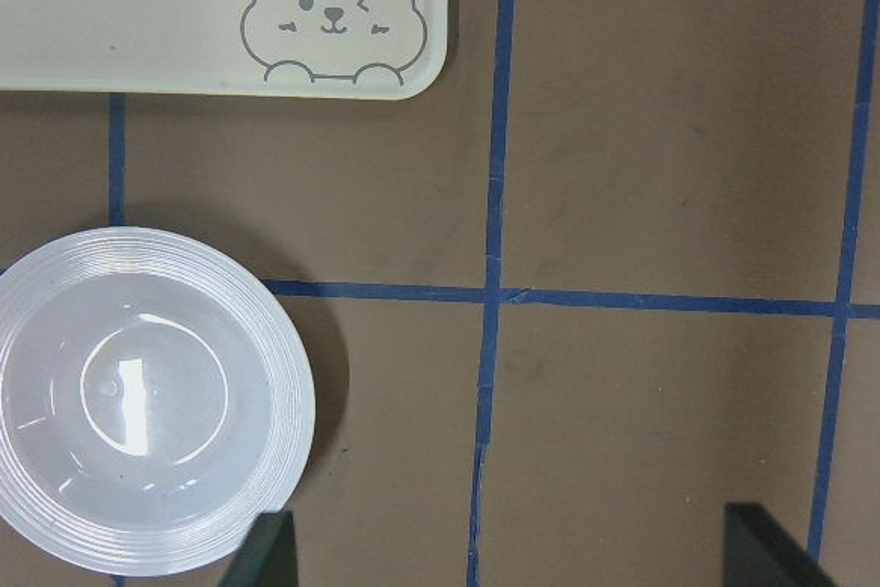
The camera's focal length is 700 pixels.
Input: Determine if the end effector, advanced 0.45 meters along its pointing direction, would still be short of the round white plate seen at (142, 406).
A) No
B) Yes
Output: A
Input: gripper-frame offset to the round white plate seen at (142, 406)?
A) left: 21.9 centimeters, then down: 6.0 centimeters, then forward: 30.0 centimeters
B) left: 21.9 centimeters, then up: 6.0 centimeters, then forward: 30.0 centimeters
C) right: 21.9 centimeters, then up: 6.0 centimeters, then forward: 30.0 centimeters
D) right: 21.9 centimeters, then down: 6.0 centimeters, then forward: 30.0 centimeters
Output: A
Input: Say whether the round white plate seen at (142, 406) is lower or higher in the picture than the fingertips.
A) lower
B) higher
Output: B
